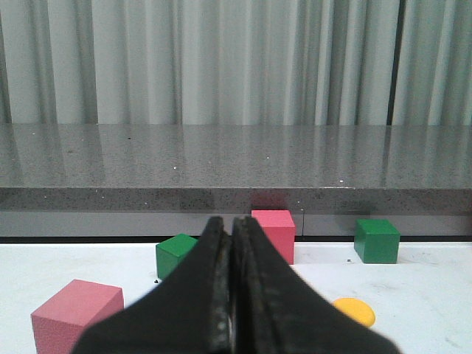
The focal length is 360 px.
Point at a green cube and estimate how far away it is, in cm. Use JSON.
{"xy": [377, 239], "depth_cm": 52.0}
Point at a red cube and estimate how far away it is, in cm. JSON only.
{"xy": [82, 304], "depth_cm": 34.3}
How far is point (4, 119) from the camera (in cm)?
118.4
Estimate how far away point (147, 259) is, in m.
0.535
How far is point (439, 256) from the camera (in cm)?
55.0
